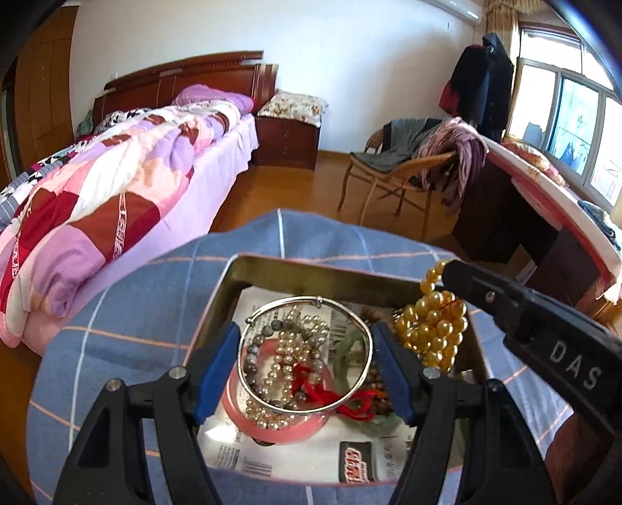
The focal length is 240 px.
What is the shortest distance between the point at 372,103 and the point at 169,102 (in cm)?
184.3

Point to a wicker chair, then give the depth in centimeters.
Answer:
(404, 171), 88.7 centimeters

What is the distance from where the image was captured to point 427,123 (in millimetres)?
1028

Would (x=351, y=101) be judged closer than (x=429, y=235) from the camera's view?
No

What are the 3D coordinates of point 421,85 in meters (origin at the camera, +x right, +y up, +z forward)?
(1.129, 1.709, 1.573)

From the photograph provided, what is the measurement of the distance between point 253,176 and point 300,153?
43.6cm

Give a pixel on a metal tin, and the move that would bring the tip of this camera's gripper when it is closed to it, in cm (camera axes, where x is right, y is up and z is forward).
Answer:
(303, 273), offset (0.0, 2.8, 5.9)

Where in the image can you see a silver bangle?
(272, 310)

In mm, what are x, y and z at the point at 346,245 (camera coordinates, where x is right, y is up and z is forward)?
(47, 21, 256)

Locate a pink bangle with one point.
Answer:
(248, 428)

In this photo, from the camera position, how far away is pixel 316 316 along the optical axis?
18.6 cm

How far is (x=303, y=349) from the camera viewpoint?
0.153m

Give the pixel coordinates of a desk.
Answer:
[543, 202]

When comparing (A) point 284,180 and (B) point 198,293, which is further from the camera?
(A) point 284,180

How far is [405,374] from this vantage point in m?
0.074

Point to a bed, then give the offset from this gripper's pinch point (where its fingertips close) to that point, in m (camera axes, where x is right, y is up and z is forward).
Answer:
(117, 186), offset (-0.508, 0.248, 0.345)

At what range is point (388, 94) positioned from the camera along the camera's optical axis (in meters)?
1.688

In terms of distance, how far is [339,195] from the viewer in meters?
1.629

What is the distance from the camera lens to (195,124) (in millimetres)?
810

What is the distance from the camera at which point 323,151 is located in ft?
6.946

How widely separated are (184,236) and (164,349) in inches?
25.68

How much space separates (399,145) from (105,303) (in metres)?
1.407

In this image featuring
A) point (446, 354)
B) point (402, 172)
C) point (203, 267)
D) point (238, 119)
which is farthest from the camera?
point (238, 119)
